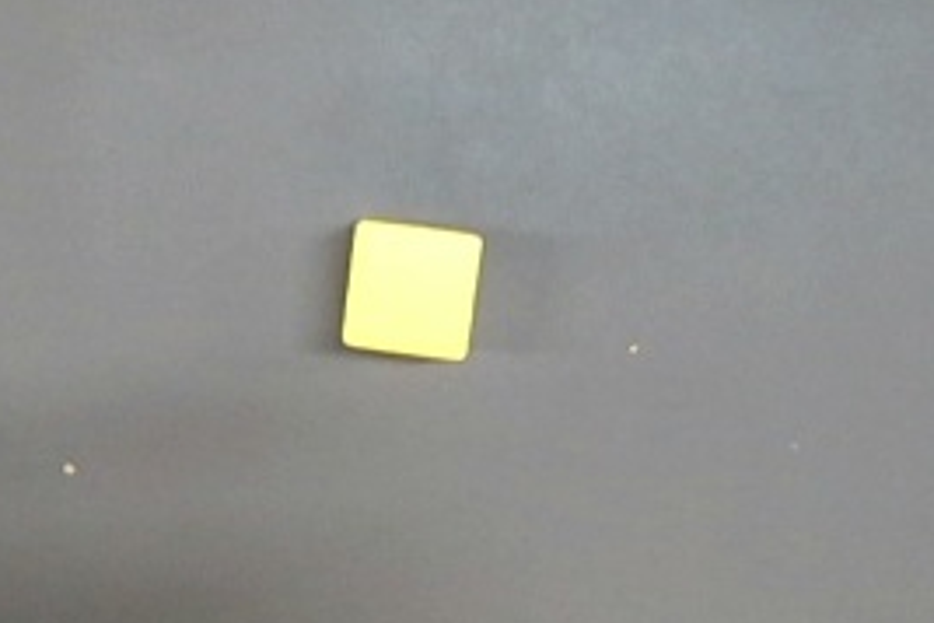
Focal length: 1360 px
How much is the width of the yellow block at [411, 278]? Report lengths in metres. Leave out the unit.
0.05
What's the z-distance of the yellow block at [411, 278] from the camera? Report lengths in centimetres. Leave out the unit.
54
